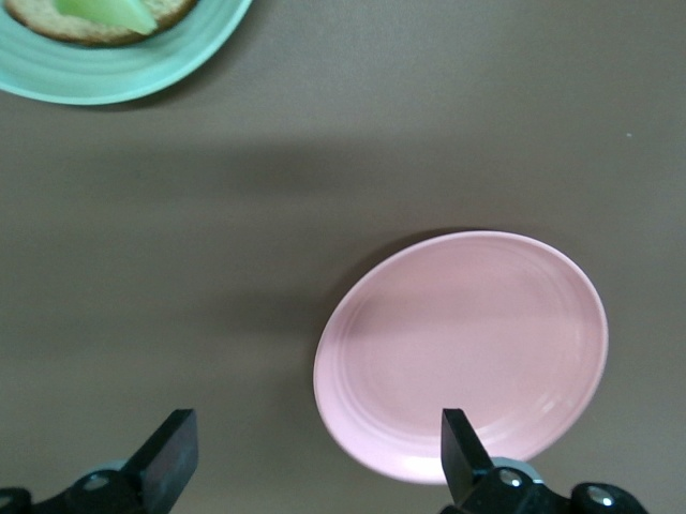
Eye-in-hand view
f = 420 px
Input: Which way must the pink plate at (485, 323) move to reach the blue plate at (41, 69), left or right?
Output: left
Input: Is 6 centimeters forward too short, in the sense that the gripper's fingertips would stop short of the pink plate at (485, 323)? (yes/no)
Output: yes
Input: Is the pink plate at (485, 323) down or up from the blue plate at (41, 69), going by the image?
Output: down
